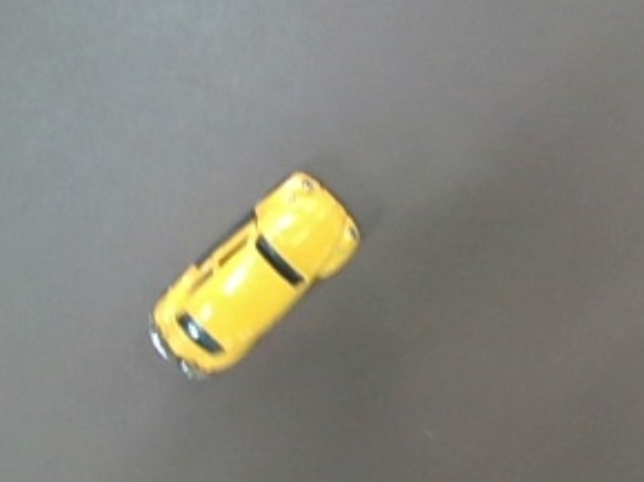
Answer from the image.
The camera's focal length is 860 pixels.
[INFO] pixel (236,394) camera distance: 440 millimetres
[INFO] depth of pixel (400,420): 446 millimetres
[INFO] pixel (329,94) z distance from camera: 419 millimetres
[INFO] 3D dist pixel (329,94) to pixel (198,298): 116 millimetres
